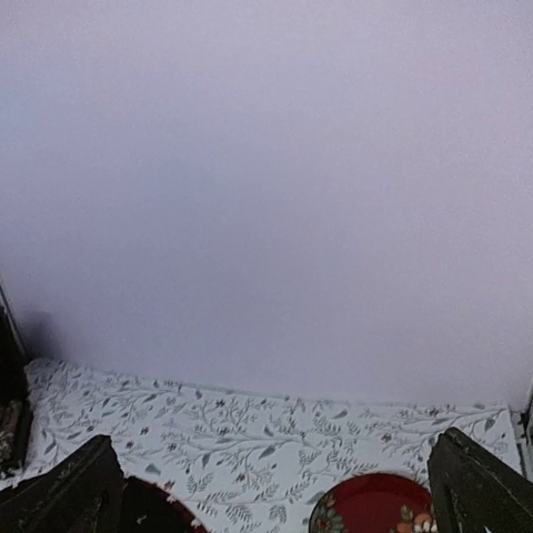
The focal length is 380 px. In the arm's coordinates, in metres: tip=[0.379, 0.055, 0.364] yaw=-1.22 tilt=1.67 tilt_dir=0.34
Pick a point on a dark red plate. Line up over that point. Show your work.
Dark red plate: at (371, 502)
Where the gripper would land: below the image
Offset right in the image ≈ 0.070 m
Offset up in the image ≈ 0.205 m
Image right, in the arm's axes = (cos(yaw), sin(yaw)) = (cos(-1.22), sin(-1.22)) = (0.344, -0.939)
Image up, in the arm's axes = (-sin(yaw), cos(yaw)) = (0.939, 0.344)
Move = offset right × image right + offset up × image up = 0.070 × (0.344, -0.939) + 0.205 × (0.939, 0.344) = (0.217, 0.005) m
Target = tip + move = (0.379, 0.055) + (0.217, 0.005) = (0.596, 0.060) m
Length of the move = √(0.217² + 0.005²) = 0.217 m
Lined up before moving (within 0.02 m)? 0.217 ≥ 0.02, so no
